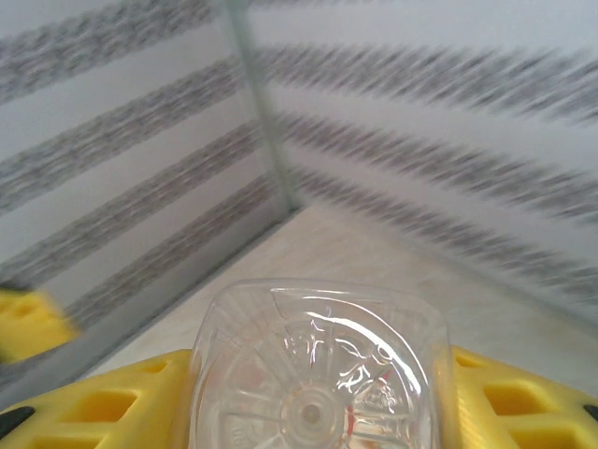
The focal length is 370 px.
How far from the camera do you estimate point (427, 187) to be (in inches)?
24.13

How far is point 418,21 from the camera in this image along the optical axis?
1.530 feet

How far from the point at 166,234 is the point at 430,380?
2.424 feet

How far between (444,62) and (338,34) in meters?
0.177

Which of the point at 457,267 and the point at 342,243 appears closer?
the point at 457,267

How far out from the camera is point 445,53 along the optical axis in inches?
18.32

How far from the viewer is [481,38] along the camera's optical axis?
16.78 inches

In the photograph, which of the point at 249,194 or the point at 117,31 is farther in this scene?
the point at 249,194

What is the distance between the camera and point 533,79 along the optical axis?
411mm

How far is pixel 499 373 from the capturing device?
75 millimetres

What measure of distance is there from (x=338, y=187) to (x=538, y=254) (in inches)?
15.32

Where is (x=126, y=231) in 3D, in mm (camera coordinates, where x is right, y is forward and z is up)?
(-326, 691, -6)

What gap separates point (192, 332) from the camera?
0.686 meters

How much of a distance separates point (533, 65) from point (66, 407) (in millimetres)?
501

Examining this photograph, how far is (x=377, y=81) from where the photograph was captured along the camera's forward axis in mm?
562

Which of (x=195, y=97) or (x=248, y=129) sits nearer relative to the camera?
(x=195, y=97)

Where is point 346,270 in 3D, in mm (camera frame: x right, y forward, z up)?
(92, 720, -83)
